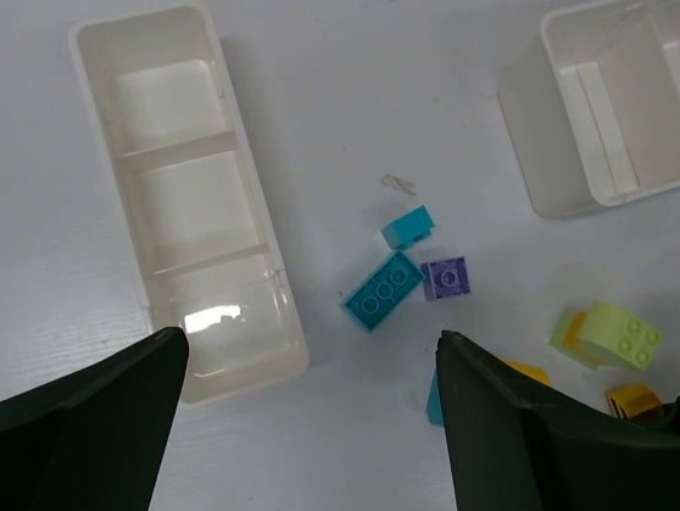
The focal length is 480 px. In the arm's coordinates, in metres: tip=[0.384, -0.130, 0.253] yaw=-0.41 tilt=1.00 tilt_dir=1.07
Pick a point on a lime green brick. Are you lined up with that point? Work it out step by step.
Lime green brick: at (611, 334)
Going straight down, the gripper lands at: (276, 340)
Gap right in the picture ~ 0.235 m
Gap up in the picture ~ 0.006 m
Picture right, in the arm's axes = (cos(yaw), sin(yaw)) = (cos(-0.41), sin(-0.41)) = (0.917, -0.399)
Picture up, in the arm's axes = (-sin(yaw), cos(yaw)) = (0.399, 0.917)
Move = gap right * picture right + gap up * picture up = 0.235 * (0.917, -0.399) + 0.006 * (0.399, 0.917) = (0.218, -0.088) m
New position = tip + move = (0.384, -0.130) + (0.218, -0.088) = (0.602, -0.218) m
Length of the move = sqrt(0.218**2 + (-0.088)**2) = 0.235 m
Lined up (within 0.02 m)? 0.235 >= 0.02, so no
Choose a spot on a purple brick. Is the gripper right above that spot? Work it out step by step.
Purple brick: at (446, 277)
Going straight down, the gripper lands at: (276, 340)
Gap right in the picture ~ 0.136 m
Gap up in the picture ~ 0.053 m
Picture right, in the arm's axes = (cos(yaw), sin(yaw)) = (cos(-0.41), sin(-0.41)) = (0.917, -0.399)
Picture up, in the arm's axes = (-sin(yaw), cos(yaw)) = (0.399, 0.917)
Move = gap right * picture right + gap up * picture up = 0.136 * (0.917, -0.399) + 0.053 * (0.399, 0.917) = (0.146, -0.006) m
New position = tip + move = (0.384, -0.130) + (0.146, -0.006) = (0.530, -0.136) m
Length of the move = sqrt(0.146**2 + (-0.006)**2) = 0.146 m
Lined up (within 0.02 m)? 0.146 >= 0.02, so no
